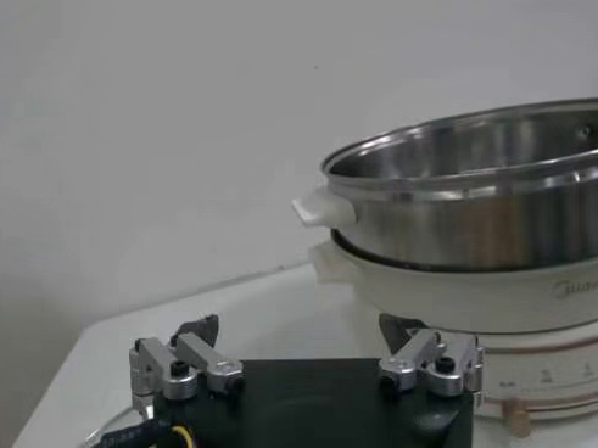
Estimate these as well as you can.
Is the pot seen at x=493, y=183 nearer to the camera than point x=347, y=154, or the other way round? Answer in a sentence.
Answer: Between the pot seen at x=493, y=183 and point x=347, y=154, the nearer to the camera turns out to be the pot seen at x=493, y=183.
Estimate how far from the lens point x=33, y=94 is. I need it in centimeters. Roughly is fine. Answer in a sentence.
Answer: Relative to the camera, point x=33, y=94 sits at a depth of 57 centimeters.
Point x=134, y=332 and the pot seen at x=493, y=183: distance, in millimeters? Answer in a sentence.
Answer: The segment joining point x=134, y=332 and the pot seen at x=493, y=183 has a length of 550 millimeters.
